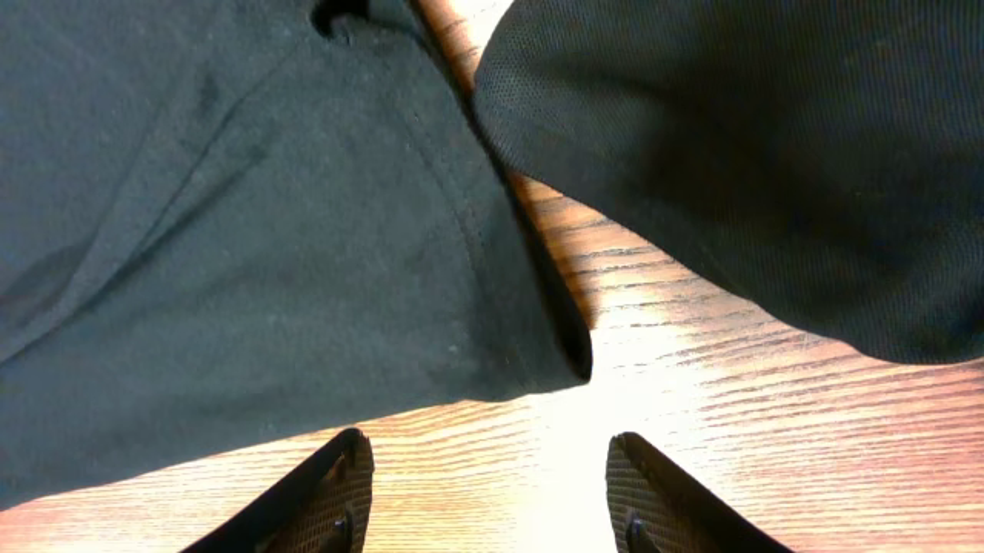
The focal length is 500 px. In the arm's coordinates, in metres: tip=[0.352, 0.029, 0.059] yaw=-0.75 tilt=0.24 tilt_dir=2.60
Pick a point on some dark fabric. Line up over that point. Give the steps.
Dark fabric: at (760, 125)
Going straight down, the gripper lands at: (534, 310)
Offset right in the image ≈ 0.049 m
Offset up in the image ≈ 0.053 m
Image right, in the arm's axes = (cos(yaw), sin(yaw)) = (cos(-0.75), sin(-0.75)) = (0.732, -0.682)
Image up, in the arm's axes = (-sin(yaw), cos(yaw)) = (0.682, 0.732)
Move = offset right · image right + offset up · image up = 0.049 · (0.732, -0.682) + 0.053 · (0.682, 0.732) = (0.072, 0.005) m
Goal = tip + move = (0.352, 0.029) + (0.072, 0.005) = (0.424, 0.034) m
Length of the move = √(0.072² + 0.005²) = 0.072 m
Lined up before moving (within 0.02 m)? 0.072 ≥ 0.02, so no
